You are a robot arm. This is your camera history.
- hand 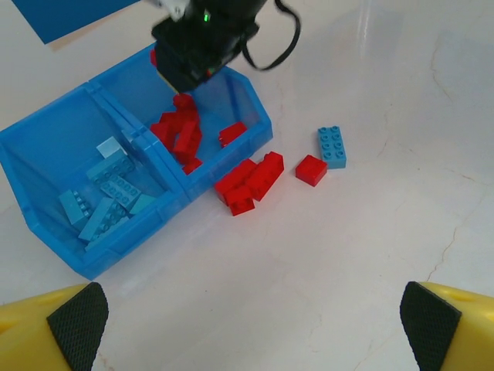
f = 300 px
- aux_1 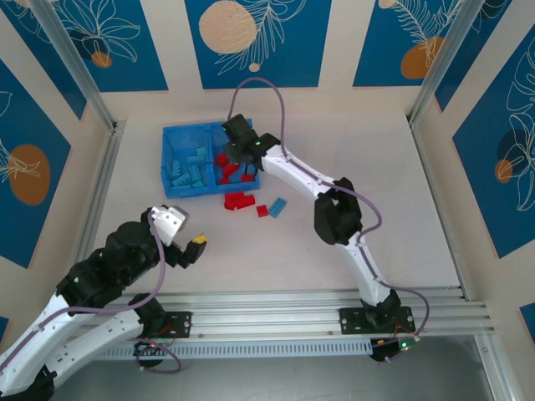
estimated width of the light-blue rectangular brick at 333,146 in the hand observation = 3 cm
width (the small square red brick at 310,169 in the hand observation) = 4 cm
